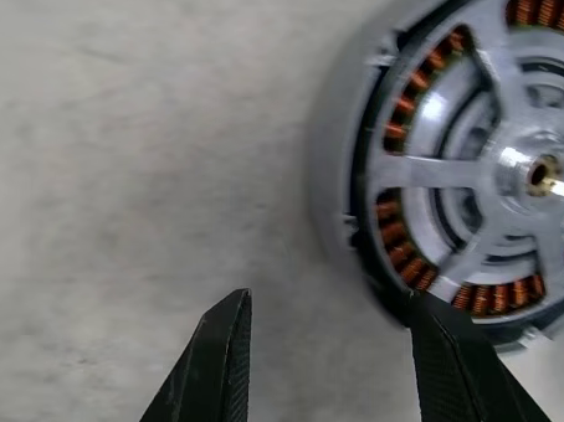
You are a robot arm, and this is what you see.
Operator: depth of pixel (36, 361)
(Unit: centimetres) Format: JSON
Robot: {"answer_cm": 11.3}
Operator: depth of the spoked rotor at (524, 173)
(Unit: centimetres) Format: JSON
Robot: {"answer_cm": 11.8}
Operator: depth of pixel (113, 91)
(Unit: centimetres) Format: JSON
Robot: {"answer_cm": 11.1}
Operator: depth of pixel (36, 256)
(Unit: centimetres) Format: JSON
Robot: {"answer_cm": 11.0}
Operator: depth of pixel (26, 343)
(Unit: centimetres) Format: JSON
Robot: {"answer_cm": 11.1}
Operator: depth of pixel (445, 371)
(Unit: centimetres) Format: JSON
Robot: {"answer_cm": 7.6}
